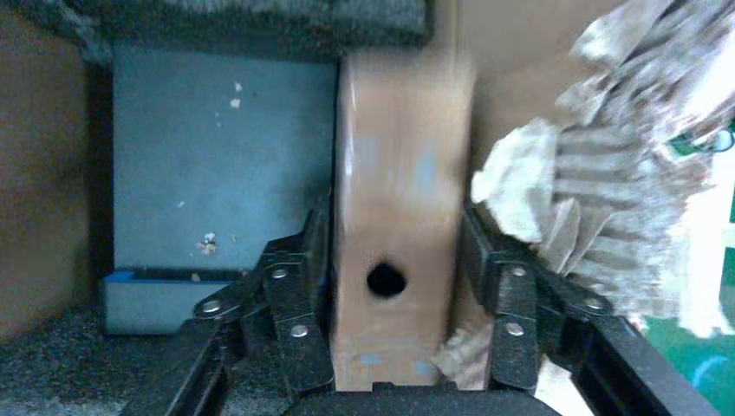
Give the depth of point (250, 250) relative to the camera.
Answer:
approx. 25.0 cm
